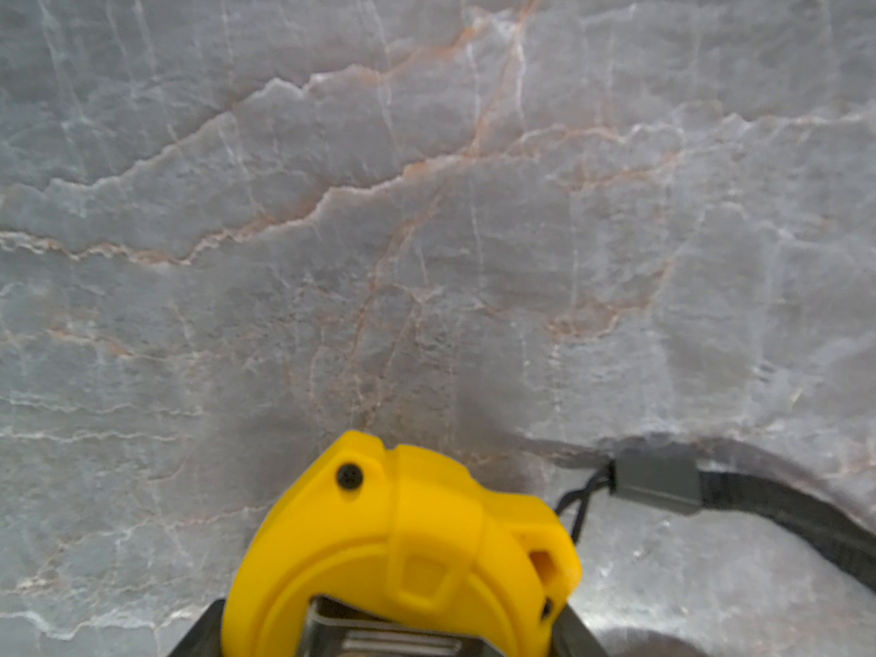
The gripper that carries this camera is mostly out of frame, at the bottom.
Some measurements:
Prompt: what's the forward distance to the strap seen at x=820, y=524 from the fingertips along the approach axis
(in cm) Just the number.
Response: 1.0

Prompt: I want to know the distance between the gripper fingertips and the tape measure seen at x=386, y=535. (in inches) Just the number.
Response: 1.4

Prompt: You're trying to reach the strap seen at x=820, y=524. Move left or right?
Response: right

